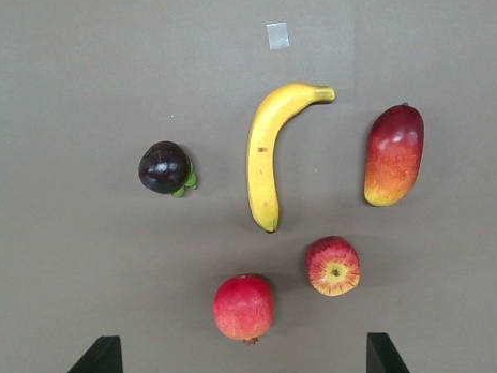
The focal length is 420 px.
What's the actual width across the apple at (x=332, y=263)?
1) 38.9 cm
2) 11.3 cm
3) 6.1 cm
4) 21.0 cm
3
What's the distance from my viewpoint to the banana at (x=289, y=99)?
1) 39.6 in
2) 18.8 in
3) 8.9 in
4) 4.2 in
2
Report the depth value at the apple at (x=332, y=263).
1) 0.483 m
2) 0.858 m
1
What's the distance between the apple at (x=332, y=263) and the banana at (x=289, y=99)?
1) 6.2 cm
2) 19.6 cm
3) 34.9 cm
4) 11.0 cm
2
